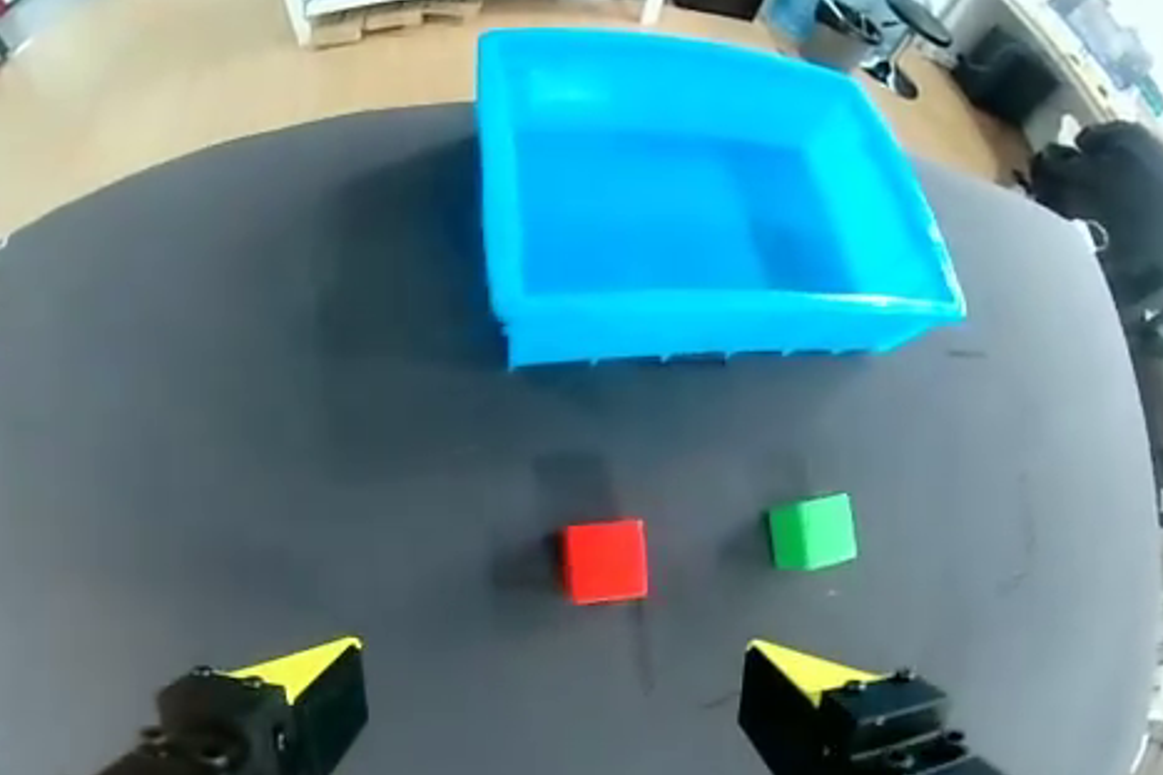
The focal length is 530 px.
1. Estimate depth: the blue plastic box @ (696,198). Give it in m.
0.262 m
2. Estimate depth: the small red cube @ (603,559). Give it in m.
0.198 m
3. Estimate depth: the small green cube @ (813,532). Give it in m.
0.207 m
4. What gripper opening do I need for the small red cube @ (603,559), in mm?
33 mm
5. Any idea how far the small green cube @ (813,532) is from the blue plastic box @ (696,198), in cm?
18.9 cm
